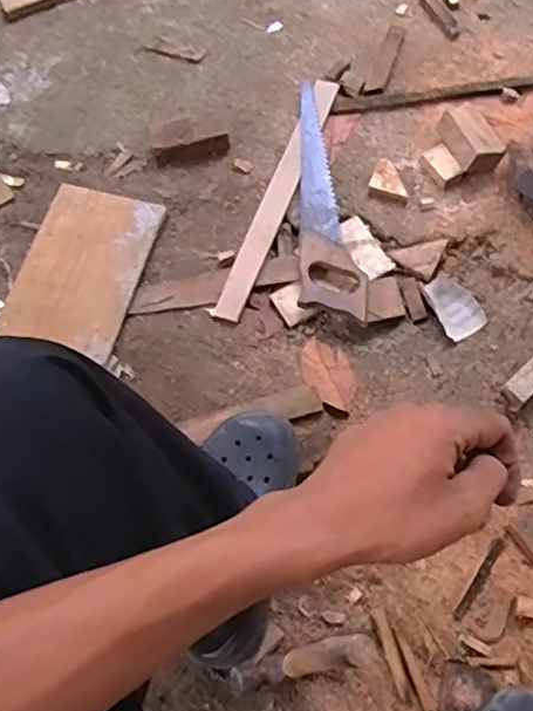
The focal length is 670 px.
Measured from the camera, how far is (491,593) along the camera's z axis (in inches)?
30.00

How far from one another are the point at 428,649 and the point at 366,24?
97.5 cm

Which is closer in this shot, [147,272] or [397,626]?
[397,626]

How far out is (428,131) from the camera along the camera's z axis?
103.4 centimetres

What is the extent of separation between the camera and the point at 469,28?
1.108m

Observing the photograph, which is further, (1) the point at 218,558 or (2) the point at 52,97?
(2) the point at 52,97

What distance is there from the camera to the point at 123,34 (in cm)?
119.6

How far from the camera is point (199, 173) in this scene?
1.049 metres

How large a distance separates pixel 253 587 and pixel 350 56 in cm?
100.4

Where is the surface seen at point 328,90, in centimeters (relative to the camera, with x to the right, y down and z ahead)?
(10.1, -42.5, 106.3)

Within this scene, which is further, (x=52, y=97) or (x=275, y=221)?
(x=52, y=97)

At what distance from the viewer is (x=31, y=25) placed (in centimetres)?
121.6

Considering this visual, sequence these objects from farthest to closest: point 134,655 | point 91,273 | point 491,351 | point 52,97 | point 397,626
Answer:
point 52,97, point 91,273, point 491,351, point 397,626, point 134,655

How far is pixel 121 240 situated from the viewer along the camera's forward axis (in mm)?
999

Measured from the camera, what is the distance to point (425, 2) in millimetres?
1132

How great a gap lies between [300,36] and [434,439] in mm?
1006

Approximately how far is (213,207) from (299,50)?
0.337 m

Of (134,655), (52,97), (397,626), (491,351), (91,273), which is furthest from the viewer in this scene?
(52,97)

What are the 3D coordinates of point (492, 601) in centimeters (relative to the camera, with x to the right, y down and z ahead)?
(26.3, 28.5, 75.9)

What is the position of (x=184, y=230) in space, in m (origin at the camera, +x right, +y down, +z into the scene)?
(-0.121, -0.188, 1.014)

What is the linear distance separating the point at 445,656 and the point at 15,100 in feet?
3.495

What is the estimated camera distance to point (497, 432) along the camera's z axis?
34.4cm

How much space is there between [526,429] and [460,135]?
0.435 m
